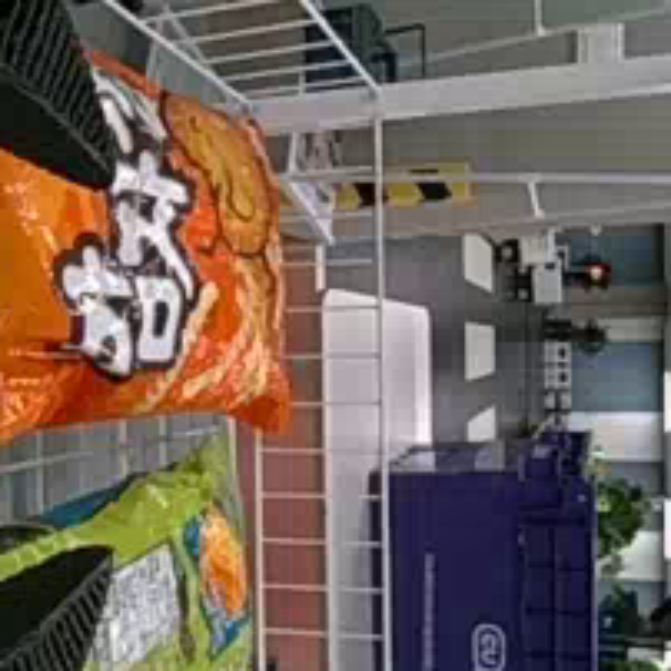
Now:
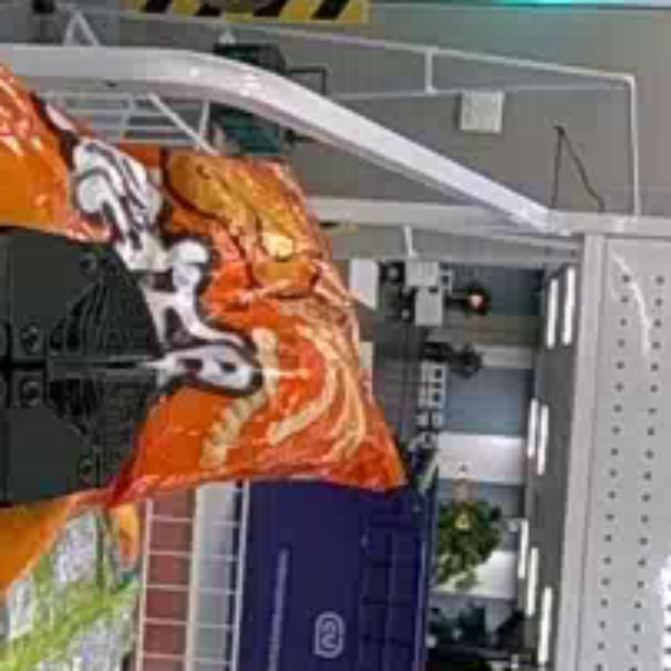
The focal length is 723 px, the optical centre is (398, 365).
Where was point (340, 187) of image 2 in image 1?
[449, 156]
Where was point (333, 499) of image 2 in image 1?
[484, 496]
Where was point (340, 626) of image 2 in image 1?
[501, 638]
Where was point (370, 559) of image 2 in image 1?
[530, 561]
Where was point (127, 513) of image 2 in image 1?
[224, 537]
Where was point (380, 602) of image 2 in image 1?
[546, 610]
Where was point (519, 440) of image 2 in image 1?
[654, 414]
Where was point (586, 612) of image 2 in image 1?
out of view
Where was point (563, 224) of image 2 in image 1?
out of view
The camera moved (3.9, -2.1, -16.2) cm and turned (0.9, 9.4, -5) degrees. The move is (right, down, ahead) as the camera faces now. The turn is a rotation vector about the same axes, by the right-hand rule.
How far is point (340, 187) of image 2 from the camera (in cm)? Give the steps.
Same point in image 1: (449, 156)
Lens distortion: small
With the camera's turn undone = (449, 156) rotated by (-0.9, -9.4, 5) degrees = (348, 168)
Disparity in y = 168 - 187 = -19 px
Pixels from centre = 168 - 365 = -197 px
Depth = (focal length * move down - pixels from centre * move ahead) / disparity = (723 * (-2.1) - (-197) * (-16.2)) / (-19) = (-1518.3 - 3191.4) / (-19) = -4709.7 / (-19) = 247.9 cm
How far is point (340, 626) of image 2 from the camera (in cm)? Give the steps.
Same point in image 1: (501, 638)
Lens distortion: small
With the camera's turn undone = (501, 638) rotated by (-0.9, -9.4, 5) degrees = (358, 652)
Disparity in y = 652 - 626 = 26 px
Pixels from centre = 652 - 365 = 287 px
Depth = (focal length * move down - pixels from centre * move ahead) / disparity = (723 * (-2.1) - 287 * (-16.2)) / 26 = (-1518.3 - (-4649.4)) / 26 = 3131.1 / 26 = 120.4 cm
